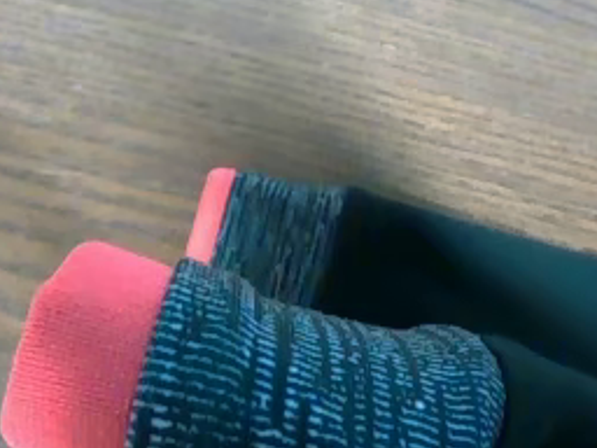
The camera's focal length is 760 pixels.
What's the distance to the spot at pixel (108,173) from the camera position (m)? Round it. 0.27 m
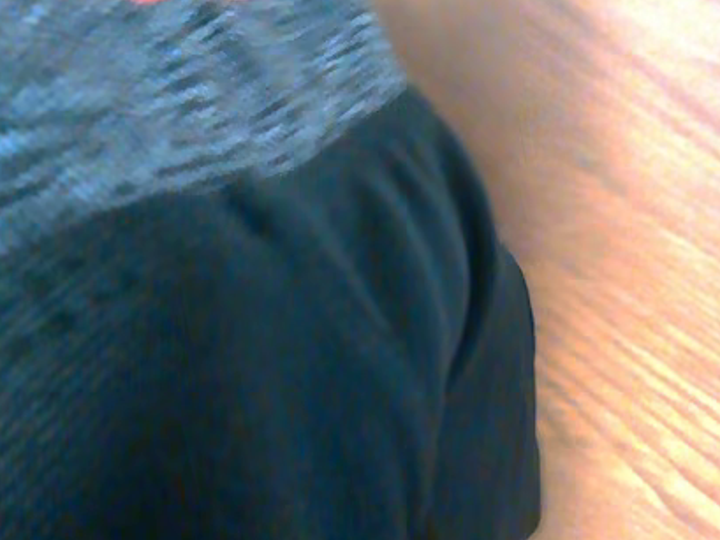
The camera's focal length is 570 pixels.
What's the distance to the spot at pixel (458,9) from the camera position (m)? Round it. 0.36 m
